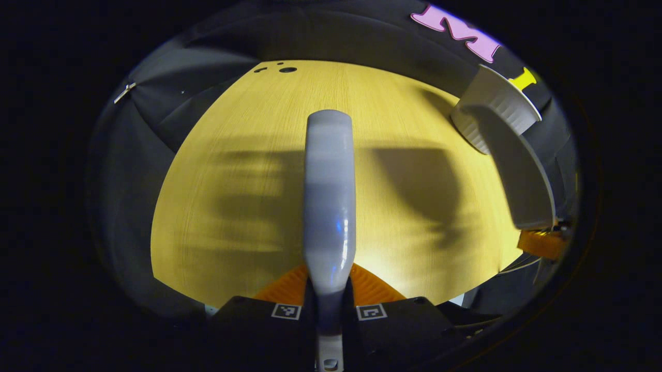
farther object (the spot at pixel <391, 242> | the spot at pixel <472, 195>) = the spot at pixel <472, 195>
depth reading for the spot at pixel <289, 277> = 10 cm
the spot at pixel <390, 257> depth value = 18 cm
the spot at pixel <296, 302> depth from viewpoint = 7 cm
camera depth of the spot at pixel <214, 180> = 19 cm
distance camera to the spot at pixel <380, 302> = 7 cm
